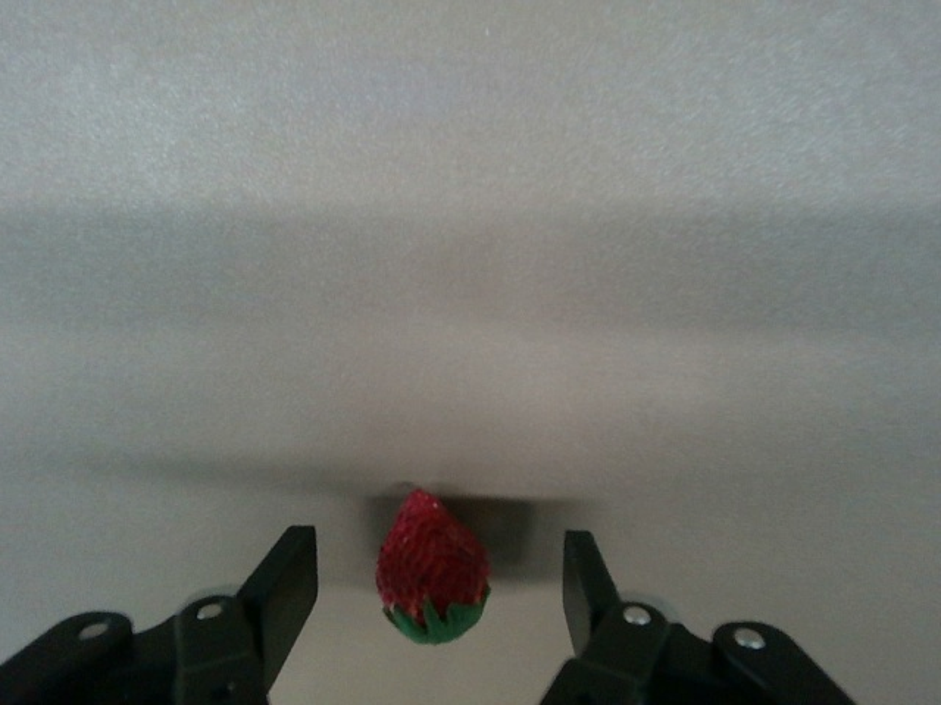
A gripper closing on the small red strawberry at (433,572) needs an opening of about 3 centimeters.
